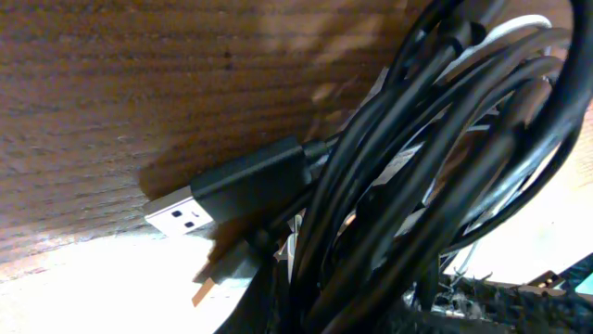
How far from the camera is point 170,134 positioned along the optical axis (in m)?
0.07

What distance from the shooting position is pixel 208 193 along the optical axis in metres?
0.07

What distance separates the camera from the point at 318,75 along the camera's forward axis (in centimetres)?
7.4

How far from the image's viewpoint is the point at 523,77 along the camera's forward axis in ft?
0.22

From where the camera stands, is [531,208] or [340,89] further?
[531,208]

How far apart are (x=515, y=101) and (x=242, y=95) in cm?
5.9

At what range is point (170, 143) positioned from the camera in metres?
0.07

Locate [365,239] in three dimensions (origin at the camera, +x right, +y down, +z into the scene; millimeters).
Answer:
(14, 15, 62)

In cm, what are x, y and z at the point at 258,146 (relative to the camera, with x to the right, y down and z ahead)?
(-1.0, -0.6, 7.8)

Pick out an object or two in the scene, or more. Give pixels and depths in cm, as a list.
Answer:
- USB plug [182, 216]: 7.5 cm

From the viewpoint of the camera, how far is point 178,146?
67 millimetres

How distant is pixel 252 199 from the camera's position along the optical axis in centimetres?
7.9

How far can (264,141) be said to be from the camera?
0.255 feet

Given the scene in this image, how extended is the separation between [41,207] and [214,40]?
4.9 centimetres

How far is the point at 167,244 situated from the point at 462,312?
0.08 metres

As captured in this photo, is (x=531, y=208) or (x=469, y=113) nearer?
(x=469, y=113)

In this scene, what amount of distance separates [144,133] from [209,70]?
0.062 ft
